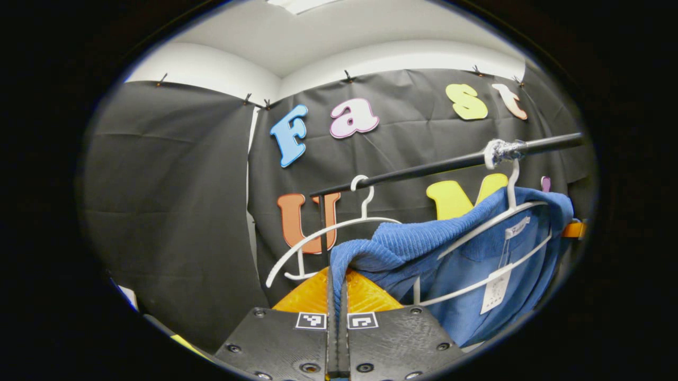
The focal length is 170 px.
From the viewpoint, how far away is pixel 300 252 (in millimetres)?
214

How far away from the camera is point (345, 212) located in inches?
24.46

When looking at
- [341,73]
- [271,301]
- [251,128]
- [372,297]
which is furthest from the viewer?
[341,73]

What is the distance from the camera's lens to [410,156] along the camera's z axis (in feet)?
1.821

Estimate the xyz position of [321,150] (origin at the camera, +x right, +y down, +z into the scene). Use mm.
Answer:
(-68, -195, 672)

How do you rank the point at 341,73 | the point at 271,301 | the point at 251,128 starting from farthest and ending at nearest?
the point at 341,73 → the point at 251,128 → the point at 271,301

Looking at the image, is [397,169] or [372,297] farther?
[397,169]

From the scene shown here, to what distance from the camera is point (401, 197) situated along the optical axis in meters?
0.552

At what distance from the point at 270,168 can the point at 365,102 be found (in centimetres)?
55.3

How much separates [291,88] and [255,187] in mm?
1294

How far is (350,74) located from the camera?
2.299 feet

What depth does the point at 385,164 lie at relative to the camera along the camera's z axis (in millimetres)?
584

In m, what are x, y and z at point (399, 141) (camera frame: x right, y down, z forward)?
(0.226, -0.213, 0.572)

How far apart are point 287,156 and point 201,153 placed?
42.1cm

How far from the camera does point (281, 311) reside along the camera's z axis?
62 mm

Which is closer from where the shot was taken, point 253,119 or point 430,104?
point 430,104

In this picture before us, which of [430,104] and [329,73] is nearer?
[430,104]

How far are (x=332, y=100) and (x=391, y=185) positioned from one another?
531mm

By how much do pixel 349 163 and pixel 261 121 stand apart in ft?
2.032

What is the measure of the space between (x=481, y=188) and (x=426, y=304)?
0.511 metres

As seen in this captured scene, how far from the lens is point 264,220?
28.43 inches

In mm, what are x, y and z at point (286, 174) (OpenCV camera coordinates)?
(-232, -88, 726)

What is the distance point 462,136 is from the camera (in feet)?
1.561
